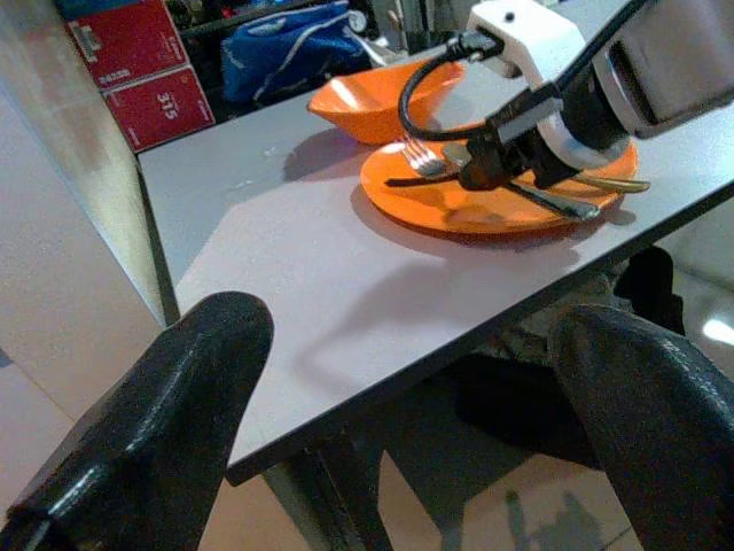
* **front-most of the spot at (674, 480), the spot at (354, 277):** the spot at (674, 480)
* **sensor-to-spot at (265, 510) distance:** 20 inches
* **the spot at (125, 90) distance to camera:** 31 inches
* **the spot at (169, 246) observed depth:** 18 inches
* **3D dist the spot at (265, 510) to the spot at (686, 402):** 21 inches
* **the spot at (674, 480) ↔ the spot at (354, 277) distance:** 11 inches
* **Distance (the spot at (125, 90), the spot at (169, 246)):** 19 inches
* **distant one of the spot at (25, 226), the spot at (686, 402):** the spot at (25, 226)
